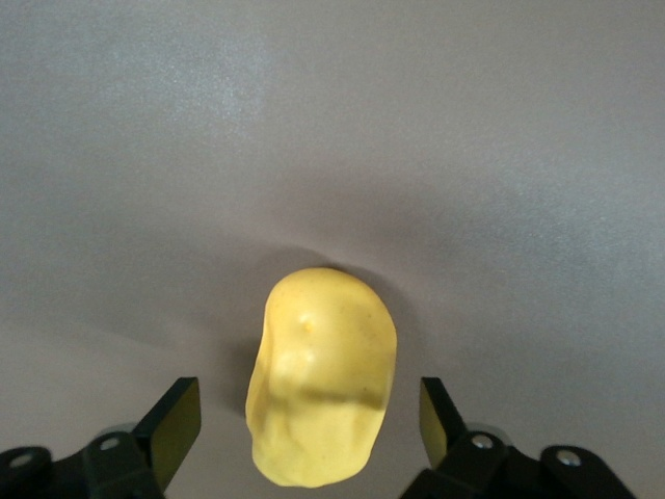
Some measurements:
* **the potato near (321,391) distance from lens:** 0.139 metres
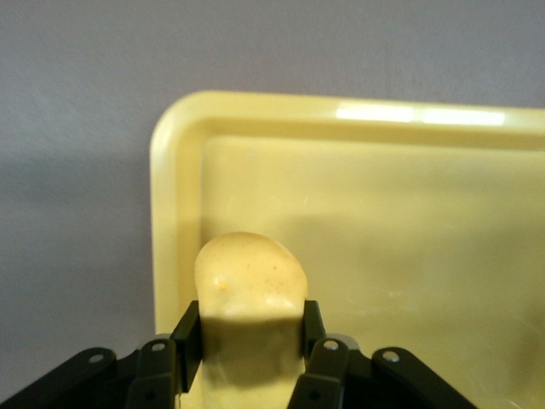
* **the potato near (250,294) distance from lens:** 0.133 metres
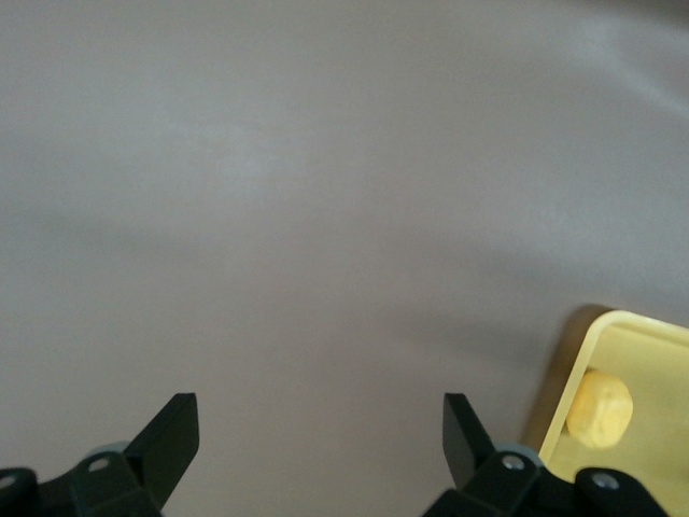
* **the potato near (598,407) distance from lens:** 0.478 metres
